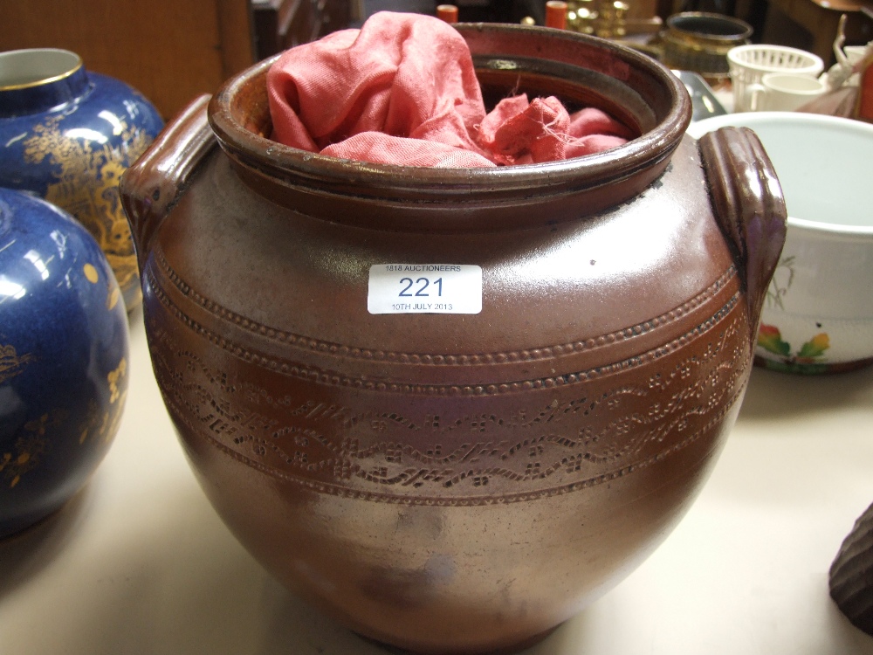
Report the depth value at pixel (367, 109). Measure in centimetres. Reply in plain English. Around 73.2 cm.
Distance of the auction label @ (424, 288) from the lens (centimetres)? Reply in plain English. Approximately 57.3 cm.
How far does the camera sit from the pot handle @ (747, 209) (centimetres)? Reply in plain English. Its depth is about 62.7 cm.
